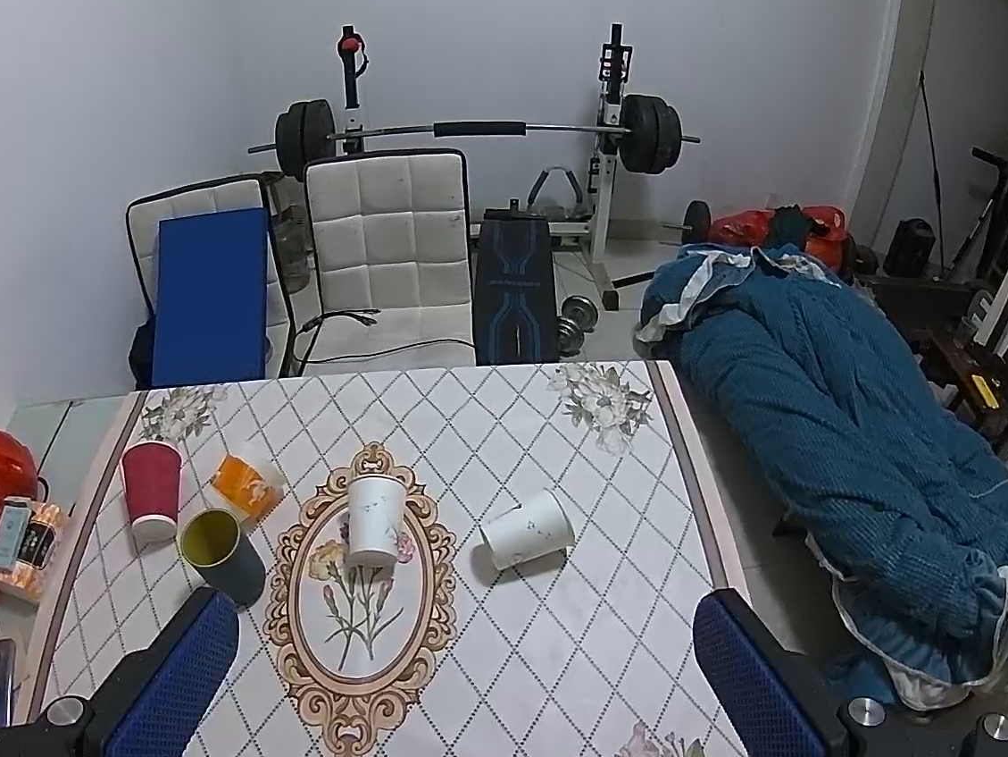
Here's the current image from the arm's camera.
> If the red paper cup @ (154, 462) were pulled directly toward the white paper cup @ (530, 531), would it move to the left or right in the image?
Right
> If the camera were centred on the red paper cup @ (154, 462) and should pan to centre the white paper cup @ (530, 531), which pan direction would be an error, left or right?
Left
